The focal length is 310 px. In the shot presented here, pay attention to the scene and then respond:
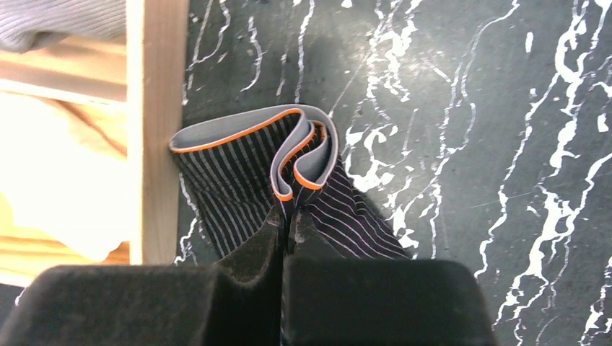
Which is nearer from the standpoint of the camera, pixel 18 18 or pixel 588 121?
pixel 18 18

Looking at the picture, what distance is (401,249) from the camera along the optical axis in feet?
0.701

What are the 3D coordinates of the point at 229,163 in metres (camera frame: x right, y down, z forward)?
(-0.045, -0.007, 0.183)

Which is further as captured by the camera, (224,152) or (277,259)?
(224,152)

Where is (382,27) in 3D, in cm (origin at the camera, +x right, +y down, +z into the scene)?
(4.2, -8.2, 17.0)

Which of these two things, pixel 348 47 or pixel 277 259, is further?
pixel 348 47

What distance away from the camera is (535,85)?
0.178 meters

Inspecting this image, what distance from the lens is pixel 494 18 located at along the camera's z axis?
0.167 meters

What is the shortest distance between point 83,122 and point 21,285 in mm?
98

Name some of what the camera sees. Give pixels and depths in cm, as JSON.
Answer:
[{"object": "cloth", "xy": [230, 189], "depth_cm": 19.5}]

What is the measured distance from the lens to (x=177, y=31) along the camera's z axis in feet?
0.527

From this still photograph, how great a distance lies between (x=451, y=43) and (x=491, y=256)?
5.72 inches

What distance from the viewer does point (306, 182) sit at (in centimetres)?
13.9

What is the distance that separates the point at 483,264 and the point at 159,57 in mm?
239

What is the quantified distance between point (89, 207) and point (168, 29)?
0.104 m

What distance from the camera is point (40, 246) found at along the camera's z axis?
7.87 inches

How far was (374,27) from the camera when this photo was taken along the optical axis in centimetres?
17.1

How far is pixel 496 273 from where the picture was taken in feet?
0.724
